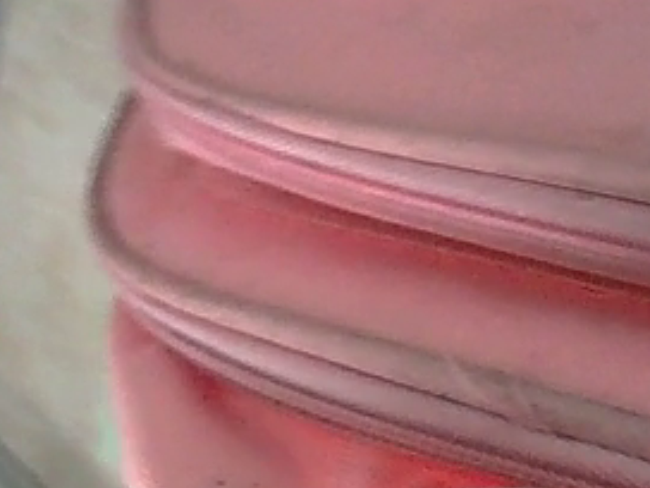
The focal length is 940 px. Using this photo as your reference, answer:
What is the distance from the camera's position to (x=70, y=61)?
57.8 centimetres

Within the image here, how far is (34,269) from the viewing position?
2.013ft

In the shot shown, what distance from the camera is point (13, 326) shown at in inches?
24.97

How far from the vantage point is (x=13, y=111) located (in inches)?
24.39

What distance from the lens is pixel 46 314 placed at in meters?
0.608

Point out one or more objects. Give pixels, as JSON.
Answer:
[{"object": "student bag", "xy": [572, 56]}]

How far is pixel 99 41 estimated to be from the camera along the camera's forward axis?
0.558 m

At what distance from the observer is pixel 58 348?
60.3 centimetres

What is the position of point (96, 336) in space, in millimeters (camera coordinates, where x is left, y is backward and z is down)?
(142, -576, 57)

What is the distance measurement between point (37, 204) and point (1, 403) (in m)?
0.151

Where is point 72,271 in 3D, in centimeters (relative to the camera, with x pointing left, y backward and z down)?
(16.1, -58.9, 1.8)

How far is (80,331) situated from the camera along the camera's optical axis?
58.6cm
